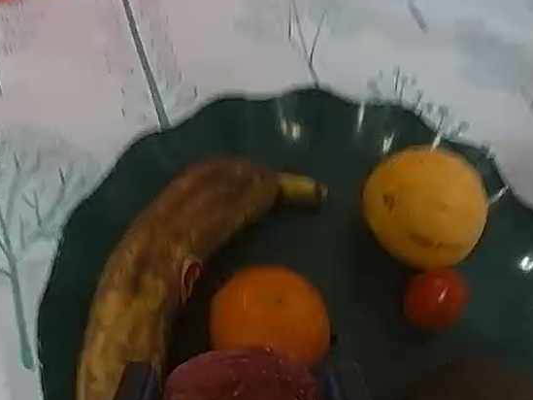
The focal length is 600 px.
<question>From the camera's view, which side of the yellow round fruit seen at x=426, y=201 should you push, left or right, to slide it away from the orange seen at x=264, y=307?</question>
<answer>left</answer>
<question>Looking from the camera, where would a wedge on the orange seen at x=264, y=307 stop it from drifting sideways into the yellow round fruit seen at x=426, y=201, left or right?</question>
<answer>right</answer>
